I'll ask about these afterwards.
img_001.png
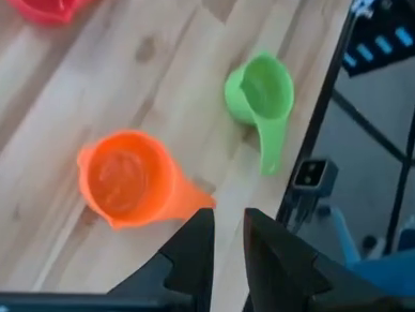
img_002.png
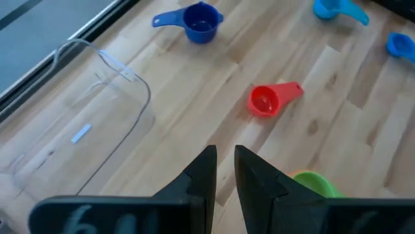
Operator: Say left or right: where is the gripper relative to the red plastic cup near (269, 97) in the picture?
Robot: left
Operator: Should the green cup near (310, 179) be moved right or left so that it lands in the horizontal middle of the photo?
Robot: left
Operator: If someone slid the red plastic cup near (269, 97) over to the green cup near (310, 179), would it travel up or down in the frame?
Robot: down
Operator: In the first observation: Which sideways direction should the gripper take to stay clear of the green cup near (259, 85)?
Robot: left
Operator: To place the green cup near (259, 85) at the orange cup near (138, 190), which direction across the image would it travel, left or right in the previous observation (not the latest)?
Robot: left
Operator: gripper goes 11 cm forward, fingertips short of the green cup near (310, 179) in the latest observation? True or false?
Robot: true
